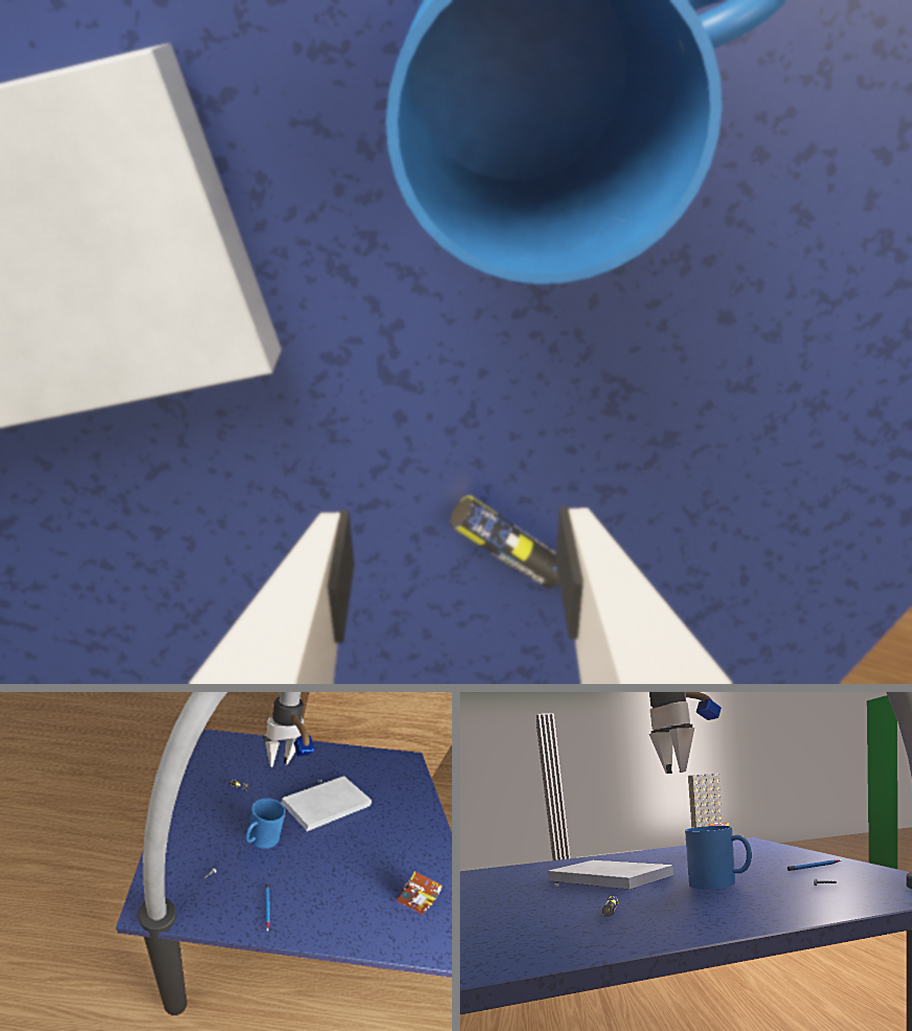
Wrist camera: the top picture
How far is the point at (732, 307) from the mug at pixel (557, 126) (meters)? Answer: 0.118 meters
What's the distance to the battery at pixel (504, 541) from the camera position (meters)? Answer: 0.388 meters
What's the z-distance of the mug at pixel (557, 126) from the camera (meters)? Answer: 0.308 meters
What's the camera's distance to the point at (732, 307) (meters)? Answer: 0.350 meters
